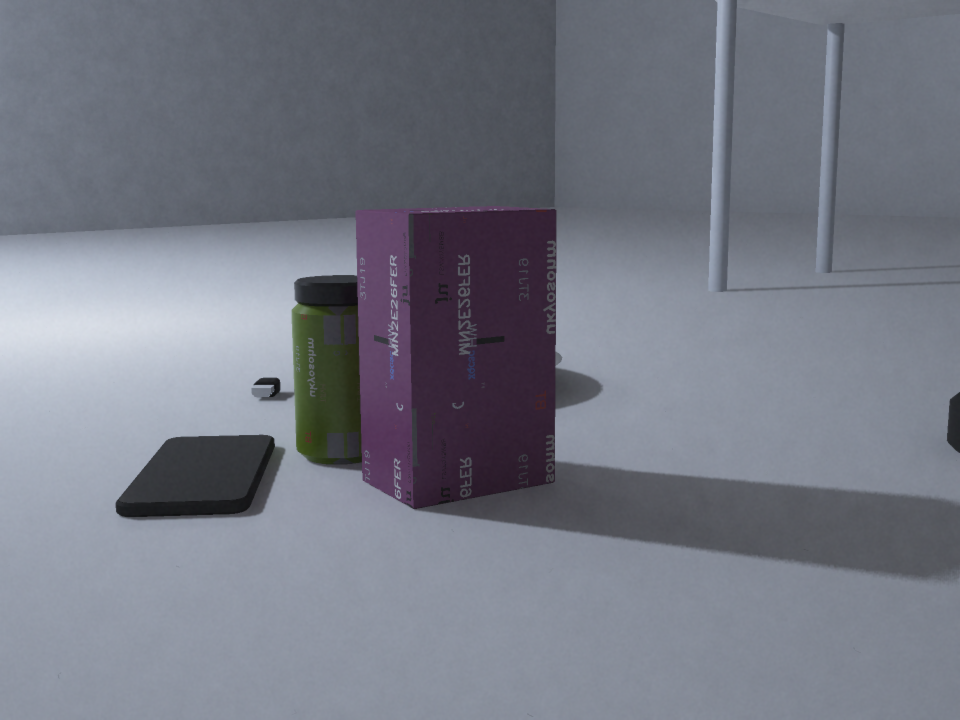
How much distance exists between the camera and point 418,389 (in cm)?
60.4

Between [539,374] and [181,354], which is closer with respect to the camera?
[539,374]

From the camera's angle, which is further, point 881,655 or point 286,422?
point 286,422

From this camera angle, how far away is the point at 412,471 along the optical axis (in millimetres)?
610

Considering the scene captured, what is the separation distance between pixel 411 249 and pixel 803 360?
606 millimetres

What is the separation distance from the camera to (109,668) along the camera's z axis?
421mm

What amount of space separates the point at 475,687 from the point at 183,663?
0.383 feet

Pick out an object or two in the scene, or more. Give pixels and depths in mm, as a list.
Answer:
- plug (266,387): 904 mm
- phone (199,477): 651 mm

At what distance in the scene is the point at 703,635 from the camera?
1.469 feet

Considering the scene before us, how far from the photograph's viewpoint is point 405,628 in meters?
0.456

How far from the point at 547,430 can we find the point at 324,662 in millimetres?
263

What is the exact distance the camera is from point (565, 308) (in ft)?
4.835

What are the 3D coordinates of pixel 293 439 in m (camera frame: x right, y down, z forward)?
(-0.133, 0.057, 0.774)

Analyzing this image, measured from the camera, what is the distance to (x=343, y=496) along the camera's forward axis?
25.17 inches

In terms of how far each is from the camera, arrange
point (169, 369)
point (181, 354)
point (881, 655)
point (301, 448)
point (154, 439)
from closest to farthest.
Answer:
point (881, 655)
point (301, 448)
point (154, 439)
point (169, 369)
point (181, 354)

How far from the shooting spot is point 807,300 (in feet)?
5.070

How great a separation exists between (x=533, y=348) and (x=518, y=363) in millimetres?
13

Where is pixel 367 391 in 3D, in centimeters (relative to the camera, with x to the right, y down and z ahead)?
(-6.8, 1.9, 65.0)
